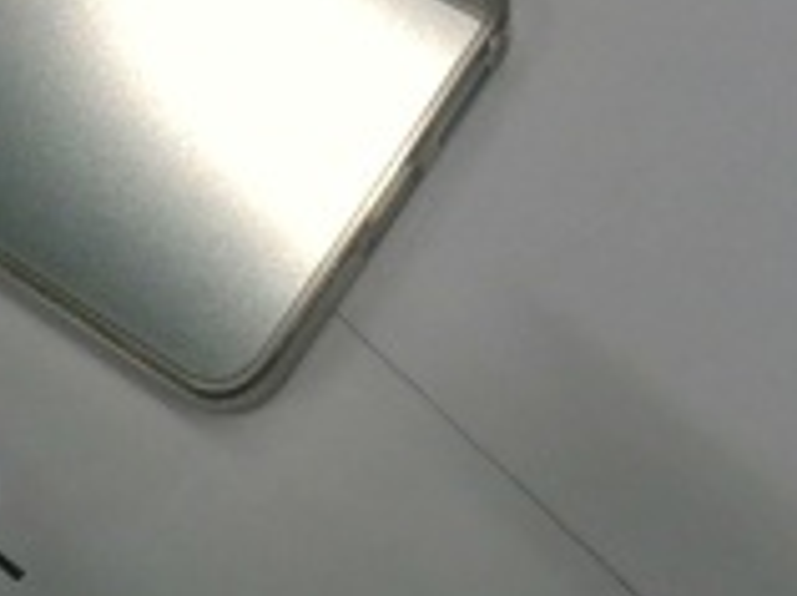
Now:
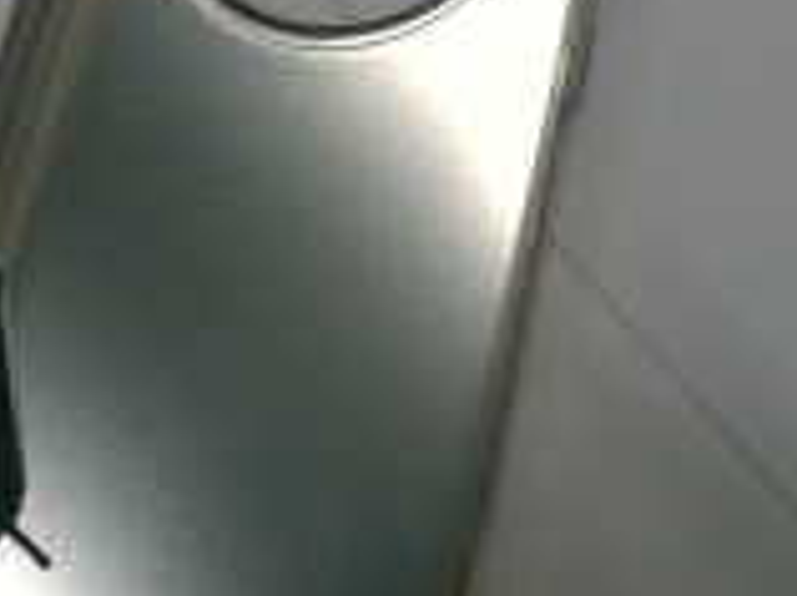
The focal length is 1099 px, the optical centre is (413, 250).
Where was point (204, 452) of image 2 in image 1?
out of view
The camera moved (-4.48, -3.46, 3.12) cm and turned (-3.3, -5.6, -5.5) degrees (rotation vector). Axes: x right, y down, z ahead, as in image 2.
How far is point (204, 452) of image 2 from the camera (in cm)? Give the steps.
In image 1: out of view, so can't triangulate
Depth ≈ 14.4 cm
